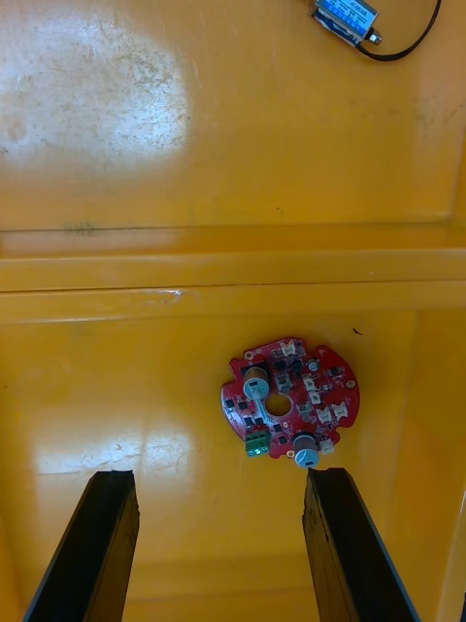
(1) If you measured from the camera, would the surface at [404, 130] or the surface at [51, 414] be closer?
Solution: The surface at [404, 130]
(2) If you measured from the camera, would the surface at [302, 380] or the surface at [396, 259] be closer?
Solution: The surface at [396, 259]
(3) Quick one: depth of the surface at [442, 509]? Give it in centimetres.
Solution: 23.7 cm
(4) Calculate the distance from the surface at [404, 130] to the surface at [424, 132]. Give it in centimetres.
Solution: 1.3 cm
(5) what depth is the surface at [244, 211] at
Give it in centimetres.
Solution: 22.8 cm
(6) What's the range from the camera to the surface at [424, 132]? Give it in centimetres.
Solution: 22.1 cm
